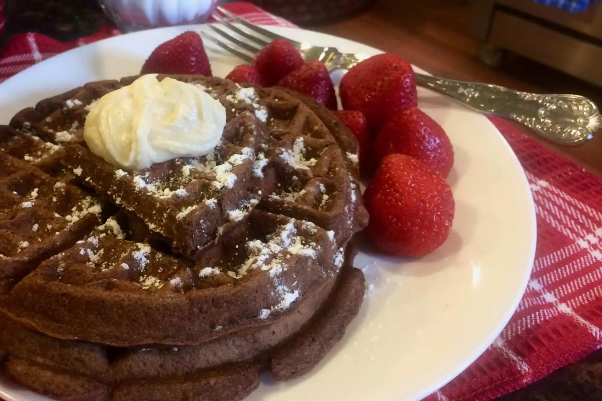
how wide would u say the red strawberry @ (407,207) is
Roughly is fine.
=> 1 inch
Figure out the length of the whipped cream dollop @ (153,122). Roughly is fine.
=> 2 inches
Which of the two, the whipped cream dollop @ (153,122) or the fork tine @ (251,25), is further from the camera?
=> the fork tine
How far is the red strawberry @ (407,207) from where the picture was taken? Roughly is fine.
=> 12 inches
